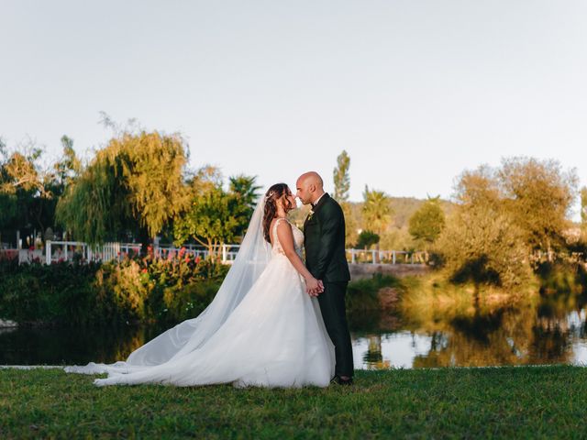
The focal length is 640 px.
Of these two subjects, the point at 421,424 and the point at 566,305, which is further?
the point at 566,305

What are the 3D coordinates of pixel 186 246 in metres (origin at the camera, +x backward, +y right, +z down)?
(-31.19, -5.18, 1.27)

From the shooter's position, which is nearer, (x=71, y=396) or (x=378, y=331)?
(x=71, y=396)

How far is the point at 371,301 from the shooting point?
82.0 ft

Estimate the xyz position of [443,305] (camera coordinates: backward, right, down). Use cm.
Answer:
(-2697, 629, 360)

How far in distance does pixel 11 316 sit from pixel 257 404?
16291 mm

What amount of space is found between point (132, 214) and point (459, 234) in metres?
14.7

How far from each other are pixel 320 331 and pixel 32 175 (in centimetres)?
3979

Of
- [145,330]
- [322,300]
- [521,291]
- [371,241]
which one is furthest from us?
[371,241]

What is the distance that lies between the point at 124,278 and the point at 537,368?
14.2m

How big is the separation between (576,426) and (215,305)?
3.51m

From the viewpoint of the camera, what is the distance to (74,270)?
20.2m

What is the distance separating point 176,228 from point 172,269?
570 cm

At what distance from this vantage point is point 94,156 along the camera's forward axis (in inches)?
953

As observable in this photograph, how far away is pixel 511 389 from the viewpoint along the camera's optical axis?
609 centimetres

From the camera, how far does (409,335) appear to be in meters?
17.7

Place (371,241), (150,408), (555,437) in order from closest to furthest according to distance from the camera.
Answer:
(555,437) → (150,408) → (371,241)

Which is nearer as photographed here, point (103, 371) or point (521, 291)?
point (103, 371)

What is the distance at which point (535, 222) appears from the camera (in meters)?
37.5

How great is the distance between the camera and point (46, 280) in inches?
787

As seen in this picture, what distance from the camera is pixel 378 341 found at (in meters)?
16.4

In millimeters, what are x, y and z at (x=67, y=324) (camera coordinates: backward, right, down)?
(-19281, -6780, 3122)

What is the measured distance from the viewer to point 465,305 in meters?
27.2
